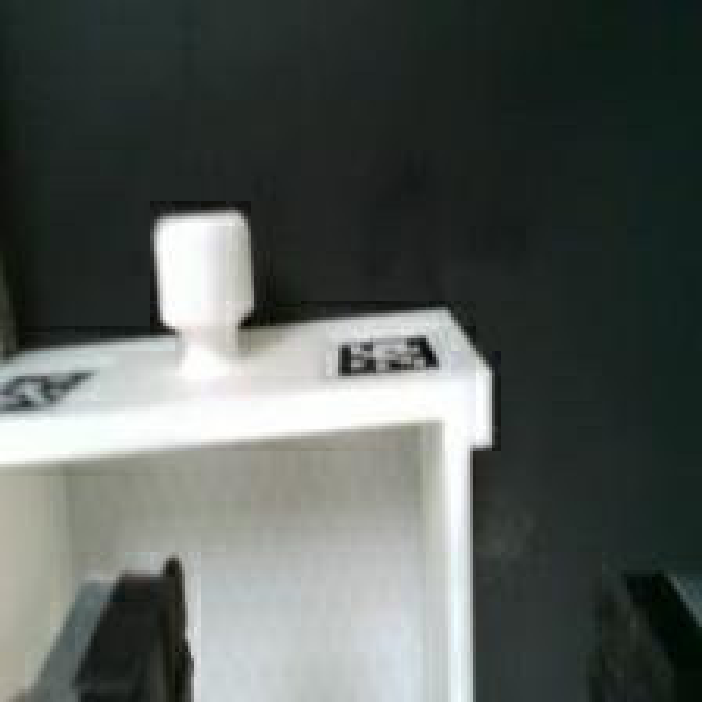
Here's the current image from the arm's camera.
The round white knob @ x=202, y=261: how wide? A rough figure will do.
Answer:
Approximately 20 millimetres.
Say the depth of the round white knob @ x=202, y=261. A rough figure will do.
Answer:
Approximately 104 millimetres.
